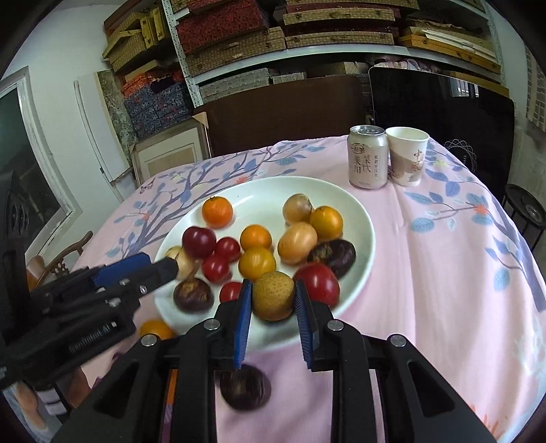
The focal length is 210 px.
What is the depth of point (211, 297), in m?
0.20
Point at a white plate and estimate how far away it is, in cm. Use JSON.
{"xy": [258, 200], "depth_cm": 31.7}
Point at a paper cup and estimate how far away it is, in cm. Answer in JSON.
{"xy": [408, 143], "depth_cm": 23.5}
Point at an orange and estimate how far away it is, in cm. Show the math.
Pixel: (217, 211)
Edge pixels: (210, 198), (224, 226)
Apparent span = √((224 - 210)² + (226 - 198)²) = 31 px
Physical span ≈ 4.5 cm
Distance from the camera = focal length × physical span / apparent span = 210 × 4.5 / 31 = 30.5 cm
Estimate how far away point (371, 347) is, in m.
0.07
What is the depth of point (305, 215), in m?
0.24
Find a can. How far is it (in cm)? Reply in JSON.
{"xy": [367, 140], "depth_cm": 25.4}
